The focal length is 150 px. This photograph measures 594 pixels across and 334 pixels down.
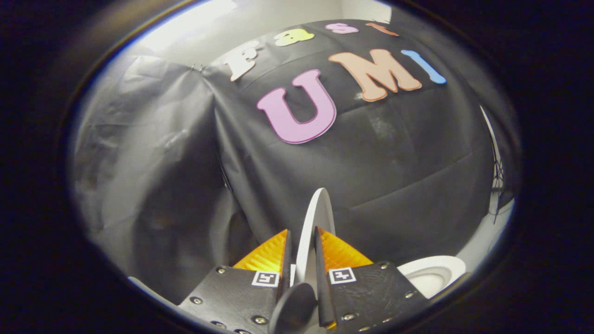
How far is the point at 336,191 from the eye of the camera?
54.0 centimetres

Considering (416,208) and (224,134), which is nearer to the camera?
(416,208)

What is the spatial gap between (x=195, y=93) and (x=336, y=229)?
102.6 centimetres

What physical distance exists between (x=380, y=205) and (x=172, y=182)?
0.685 metres

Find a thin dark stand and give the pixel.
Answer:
(497, 181)

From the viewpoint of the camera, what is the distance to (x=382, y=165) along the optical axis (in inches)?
19.15

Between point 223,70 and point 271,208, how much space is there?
1.015m

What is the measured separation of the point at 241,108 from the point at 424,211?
3.141ft

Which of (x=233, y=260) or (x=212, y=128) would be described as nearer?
(x=233, y=260)

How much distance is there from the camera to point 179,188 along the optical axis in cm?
33.8

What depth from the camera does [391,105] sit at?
45.3 centimetres

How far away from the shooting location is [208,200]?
0.423 m

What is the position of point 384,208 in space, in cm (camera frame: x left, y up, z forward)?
(-30.7, -14.7, 48.4)

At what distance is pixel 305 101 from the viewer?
553 millimetres

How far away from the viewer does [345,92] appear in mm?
500

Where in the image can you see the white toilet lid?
(316, 214)

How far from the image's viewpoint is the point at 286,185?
0.596 m

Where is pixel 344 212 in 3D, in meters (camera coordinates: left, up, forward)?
(-0.162, -0.167, 0.532)

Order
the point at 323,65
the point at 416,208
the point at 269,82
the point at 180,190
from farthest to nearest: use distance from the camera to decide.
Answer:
the point at 269,82
the point at 323,65
the point at 416,208
the point at 180,190
